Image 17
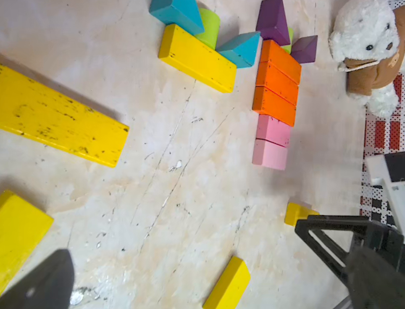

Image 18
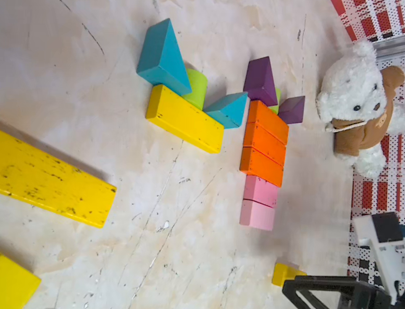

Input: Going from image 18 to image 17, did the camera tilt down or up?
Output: Down
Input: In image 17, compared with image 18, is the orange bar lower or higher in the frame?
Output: Higher
